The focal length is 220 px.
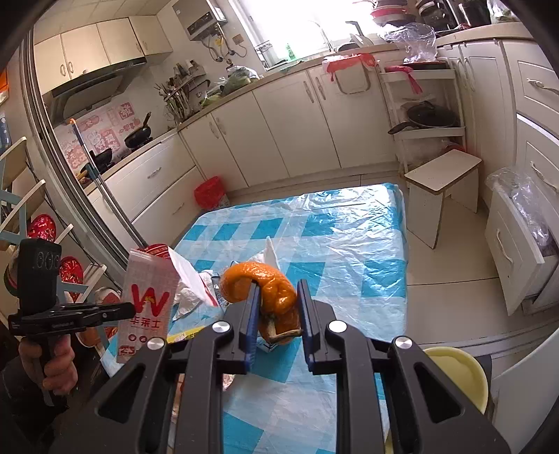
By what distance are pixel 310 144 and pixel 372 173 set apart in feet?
1.405

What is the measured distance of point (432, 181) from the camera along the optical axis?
574 mm

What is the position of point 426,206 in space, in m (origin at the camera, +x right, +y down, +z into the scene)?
(0.525, -0.100, 0.638)

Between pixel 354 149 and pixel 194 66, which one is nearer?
pixel 354 149

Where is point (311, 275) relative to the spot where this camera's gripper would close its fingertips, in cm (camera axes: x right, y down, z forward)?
(4.2, 1.8, 15.5)

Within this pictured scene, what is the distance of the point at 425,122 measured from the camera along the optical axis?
2.392 ft

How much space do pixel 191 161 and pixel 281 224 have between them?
4.974ft

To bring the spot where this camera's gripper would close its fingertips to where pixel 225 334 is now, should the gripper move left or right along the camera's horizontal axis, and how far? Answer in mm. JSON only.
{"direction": "left", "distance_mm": 22}

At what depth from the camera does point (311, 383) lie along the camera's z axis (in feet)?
0.556

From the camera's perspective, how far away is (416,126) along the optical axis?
2.473ft

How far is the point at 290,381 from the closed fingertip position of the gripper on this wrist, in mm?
122

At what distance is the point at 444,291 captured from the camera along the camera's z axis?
534 mm

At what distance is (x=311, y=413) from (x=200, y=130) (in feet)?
5.547

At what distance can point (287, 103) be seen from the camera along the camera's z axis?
43.28 inches

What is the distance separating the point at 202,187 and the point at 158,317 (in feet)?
5.019

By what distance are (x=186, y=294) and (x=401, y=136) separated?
3.335 feet

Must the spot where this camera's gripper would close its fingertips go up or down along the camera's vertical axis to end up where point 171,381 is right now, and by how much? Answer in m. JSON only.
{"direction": "down", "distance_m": 0.019}

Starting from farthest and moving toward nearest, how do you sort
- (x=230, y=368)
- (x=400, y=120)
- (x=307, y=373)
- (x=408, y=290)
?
(x=400, y=120) > (x=408, y=290) > (x=307, y=373) > (x=230, y=368)

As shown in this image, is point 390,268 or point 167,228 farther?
point 167,228

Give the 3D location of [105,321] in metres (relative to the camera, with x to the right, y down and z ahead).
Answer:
(-0.192, 0.096, 0.164)

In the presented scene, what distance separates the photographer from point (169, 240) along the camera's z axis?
1.413m

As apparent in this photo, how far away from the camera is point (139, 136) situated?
133.4cm

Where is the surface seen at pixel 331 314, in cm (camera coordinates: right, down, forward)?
(2.3, 3.5, 8.9)

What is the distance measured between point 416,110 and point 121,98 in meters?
2.382

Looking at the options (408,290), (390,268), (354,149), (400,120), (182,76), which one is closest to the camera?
(390,268)

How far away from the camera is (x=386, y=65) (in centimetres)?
63.6

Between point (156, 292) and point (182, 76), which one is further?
point (182, 76)
